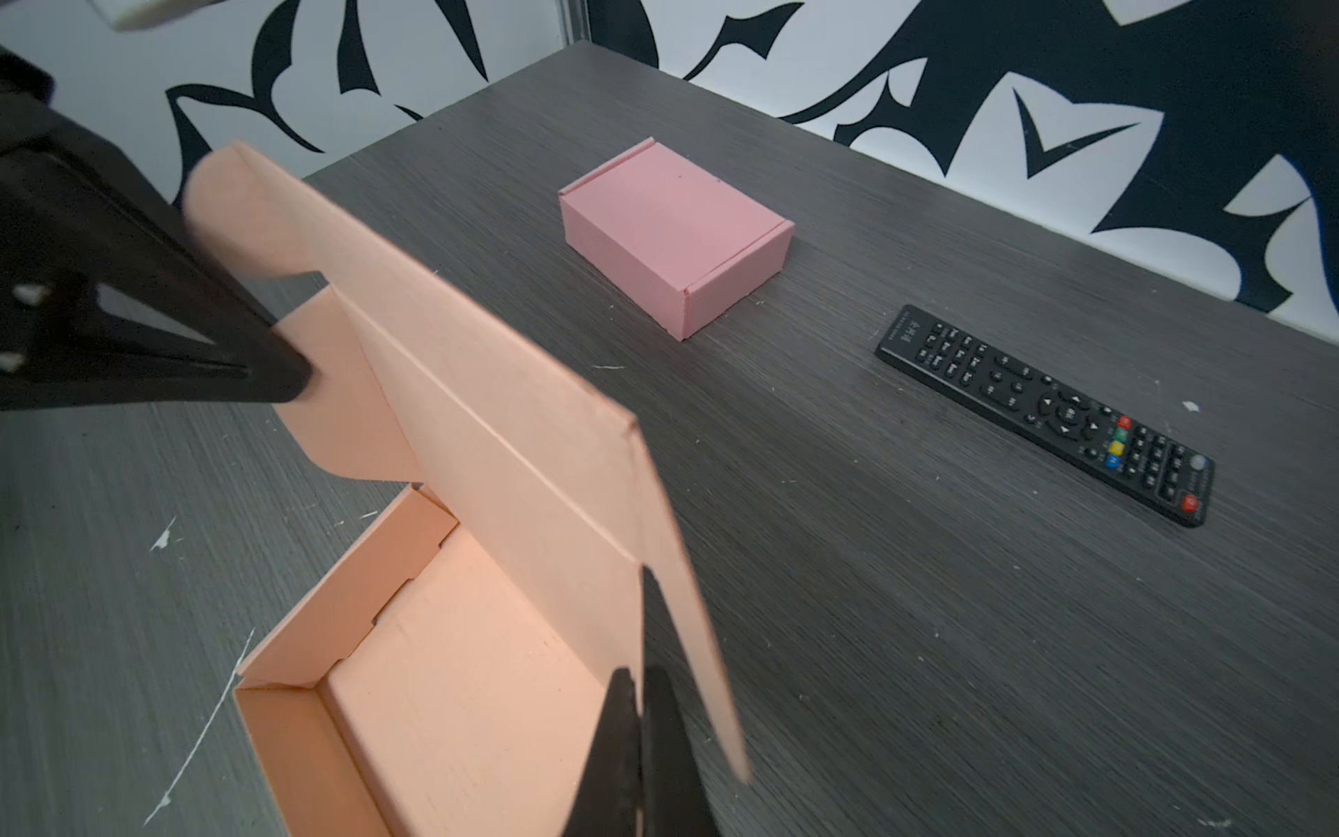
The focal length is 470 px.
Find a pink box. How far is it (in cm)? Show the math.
Pixel: (681, 239)
Edge pixels: (619, 288), (715, 178)
Size in pixels = sqrt((715 - 619)^2 + (288 - 178)^2) = 146 px
Real size ≈ 11.1 cm
Depth = focal length * real size / size in pixels = 470 * 11.1 / 146 = 35.7 cm
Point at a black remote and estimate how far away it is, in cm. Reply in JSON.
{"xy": [1090, 434], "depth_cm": 25.9}
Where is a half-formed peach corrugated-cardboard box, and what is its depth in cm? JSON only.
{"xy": [420, 692], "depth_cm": 22.2}
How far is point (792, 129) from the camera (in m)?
0.48
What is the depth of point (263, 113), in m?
0.51
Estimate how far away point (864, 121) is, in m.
0.47
